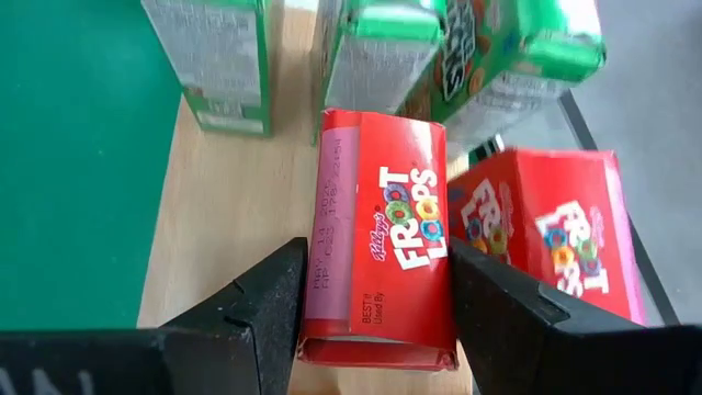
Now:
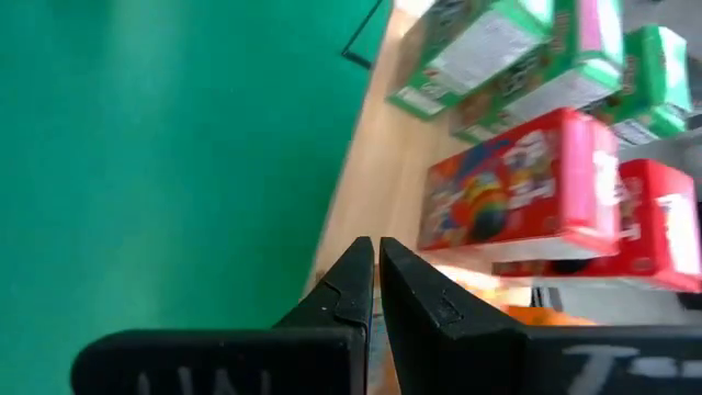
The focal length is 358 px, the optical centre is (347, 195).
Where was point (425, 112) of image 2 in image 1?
[253, 131]
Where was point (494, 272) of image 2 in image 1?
hidden
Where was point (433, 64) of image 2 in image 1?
[184, 81]
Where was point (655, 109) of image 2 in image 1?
[532, 47]
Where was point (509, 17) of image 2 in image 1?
out of view
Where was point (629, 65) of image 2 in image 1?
out of view
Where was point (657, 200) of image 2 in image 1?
[536, 223]
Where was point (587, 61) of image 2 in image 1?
[357, 14]
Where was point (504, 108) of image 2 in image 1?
[323, 104]
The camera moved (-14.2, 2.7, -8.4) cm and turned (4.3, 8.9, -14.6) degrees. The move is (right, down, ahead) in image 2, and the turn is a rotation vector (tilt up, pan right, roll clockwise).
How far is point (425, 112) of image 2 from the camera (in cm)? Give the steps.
Match in image 1: (253, 131)
Lens distortion: small
Without the rotation = (253, 131) rotated by (-4.3, -8.9, 14.6) degrees = (210, 126)
Shift in x = 210 - 425 = -215 px
Pixels from centre = 210 - 347 = -137 px
Depth = (focal length * move right - pixels from centre * move ahead) / shift = (358 * (-14.2) - (-137) * (-8.4)) / (-215) = (-5083.6 - 1150.8) / (-215) = -6234.4 / (-215) = 29.0 cm
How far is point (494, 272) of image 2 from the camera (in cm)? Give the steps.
Match in image 1: hidden, so can't triangulate
Depth ~ 29.5 cm
